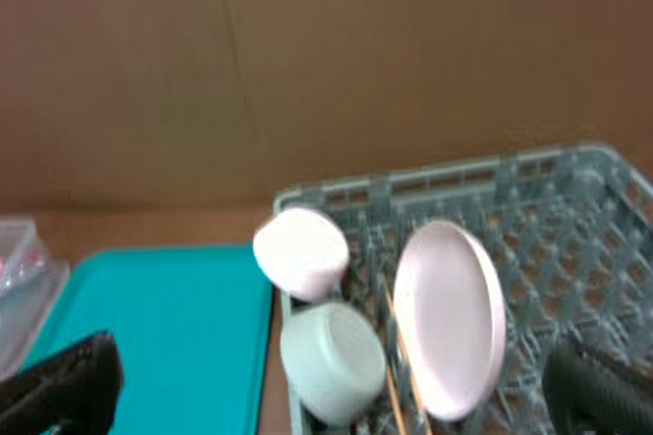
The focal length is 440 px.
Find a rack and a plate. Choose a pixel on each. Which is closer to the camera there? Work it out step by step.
Rack: at (607, 224), depth ≈ 60.6 cm
Plate: at (451, 319), depth ≈ 43.9 cm
Comparison: 43.9 < 60.6
Answer: plate
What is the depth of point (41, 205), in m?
0.79
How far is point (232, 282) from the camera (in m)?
0.64
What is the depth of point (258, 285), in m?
0.63
